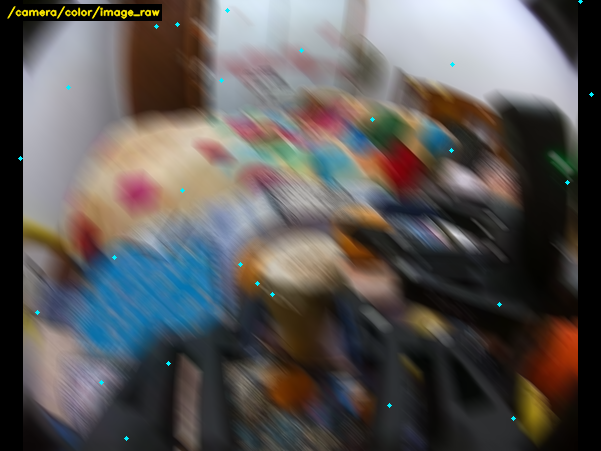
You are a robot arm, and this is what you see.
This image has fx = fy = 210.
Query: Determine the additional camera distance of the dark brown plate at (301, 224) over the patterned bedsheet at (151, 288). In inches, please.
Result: 3.1 inches.
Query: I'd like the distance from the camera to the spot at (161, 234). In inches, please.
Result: 12.6 inches.
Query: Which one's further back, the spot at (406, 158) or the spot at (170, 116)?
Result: The spot at (170, 116).
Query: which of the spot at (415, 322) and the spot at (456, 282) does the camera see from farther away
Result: The spot at (415, 322).
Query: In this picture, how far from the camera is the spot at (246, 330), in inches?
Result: 2.9 inches.
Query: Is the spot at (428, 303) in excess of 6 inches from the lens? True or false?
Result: False.
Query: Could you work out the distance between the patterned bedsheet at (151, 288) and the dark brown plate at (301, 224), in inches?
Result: 8.0 inches.
